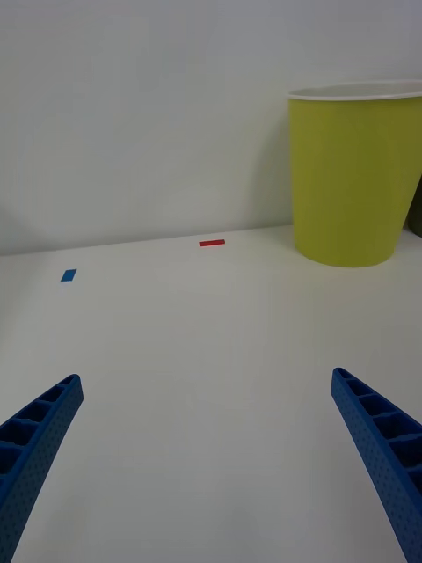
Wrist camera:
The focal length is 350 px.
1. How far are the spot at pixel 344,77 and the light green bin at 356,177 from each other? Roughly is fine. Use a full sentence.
The direct distance between the spot at pixel 344,77 and the light green bin at 356,177 works out to 23 cm.
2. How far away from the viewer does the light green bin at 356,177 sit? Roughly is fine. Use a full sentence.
The range from the camera to the light green bin at 356,177 is 43 cm.
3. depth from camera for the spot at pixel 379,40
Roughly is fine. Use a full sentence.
The z-distance from the camera to the spot at pixel 379,40 is 53 cm.
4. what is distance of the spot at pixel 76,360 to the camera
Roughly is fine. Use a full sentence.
Relative to the camera, the spot at pixel 76,360 sits at a depth of 39 cm.
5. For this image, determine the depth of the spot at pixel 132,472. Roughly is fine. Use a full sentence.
As far as I can tell, the spot at pixel 132,472 is 27 cm from the camera.
